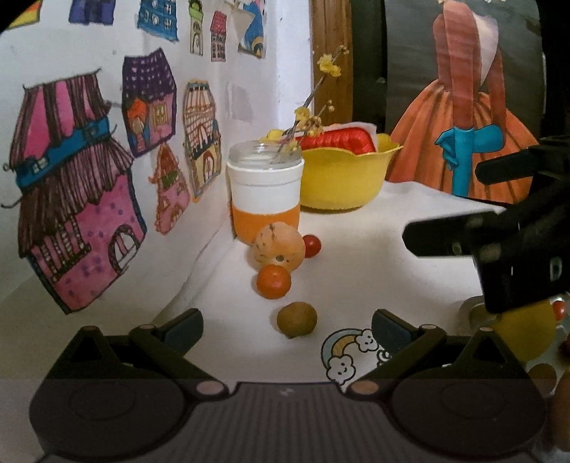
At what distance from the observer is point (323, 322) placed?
0.206 m

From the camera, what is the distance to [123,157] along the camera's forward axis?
0.119 m

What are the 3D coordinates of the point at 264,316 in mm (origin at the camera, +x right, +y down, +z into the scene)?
(-18, 57, 212)

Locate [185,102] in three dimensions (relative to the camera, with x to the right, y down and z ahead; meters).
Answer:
(-0.079, -0.113, 0.172)

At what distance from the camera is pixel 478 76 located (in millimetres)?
493

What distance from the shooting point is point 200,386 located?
0.202ft

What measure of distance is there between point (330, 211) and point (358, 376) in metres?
0.265

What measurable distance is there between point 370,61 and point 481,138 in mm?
404

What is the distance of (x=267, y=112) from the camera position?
16.01 inches

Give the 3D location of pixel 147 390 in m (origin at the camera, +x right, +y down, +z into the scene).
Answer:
(-0.036, 0.037, 0.054)

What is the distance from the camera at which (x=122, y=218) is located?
0.127 metres

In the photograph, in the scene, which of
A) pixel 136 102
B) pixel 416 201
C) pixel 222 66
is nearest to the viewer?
pixel 136 102

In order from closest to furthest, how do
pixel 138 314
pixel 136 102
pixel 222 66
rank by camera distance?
pixel 136 102
pixel 138 314
pixel 222 66

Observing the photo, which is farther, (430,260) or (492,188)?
(492,188)

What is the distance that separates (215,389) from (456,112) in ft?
2.747

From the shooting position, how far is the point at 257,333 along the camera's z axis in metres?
0.197

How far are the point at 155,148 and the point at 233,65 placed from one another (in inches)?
7.44

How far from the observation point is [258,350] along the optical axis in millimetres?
183

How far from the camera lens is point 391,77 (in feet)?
1.857

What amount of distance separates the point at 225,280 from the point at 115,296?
0.426 feet

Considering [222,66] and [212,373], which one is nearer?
[212,373]

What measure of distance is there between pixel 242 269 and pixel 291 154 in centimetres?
13.3

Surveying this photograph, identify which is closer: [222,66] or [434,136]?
[222,66]
